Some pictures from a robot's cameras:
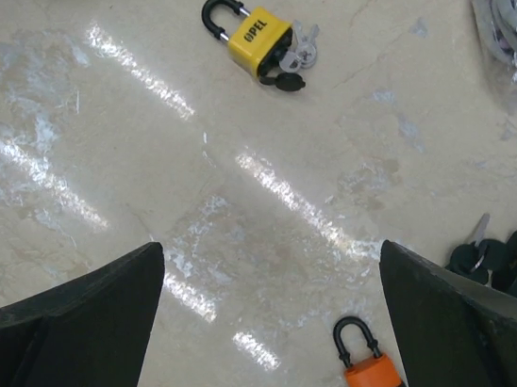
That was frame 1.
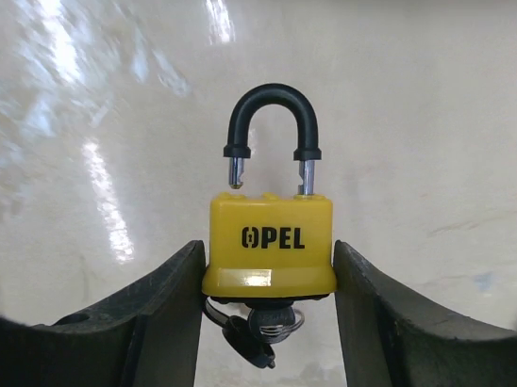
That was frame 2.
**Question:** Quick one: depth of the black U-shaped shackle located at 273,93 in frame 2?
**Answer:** 13.7 centimetres

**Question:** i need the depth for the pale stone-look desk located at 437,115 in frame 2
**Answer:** 26.2 centimetres

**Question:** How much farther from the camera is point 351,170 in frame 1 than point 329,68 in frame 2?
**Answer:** 7.4 centimetres

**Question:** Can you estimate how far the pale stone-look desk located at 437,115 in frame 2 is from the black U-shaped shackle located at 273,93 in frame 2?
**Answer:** 17.6 centimetres

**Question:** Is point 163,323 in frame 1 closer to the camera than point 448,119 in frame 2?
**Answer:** no

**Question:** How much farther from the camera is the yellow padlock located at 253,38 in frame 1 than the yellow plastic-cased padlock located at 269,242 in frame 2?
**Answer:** 17.4 centimetres

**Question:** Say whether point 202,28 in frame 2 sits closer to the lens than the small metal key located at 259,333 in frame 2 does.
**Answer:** no

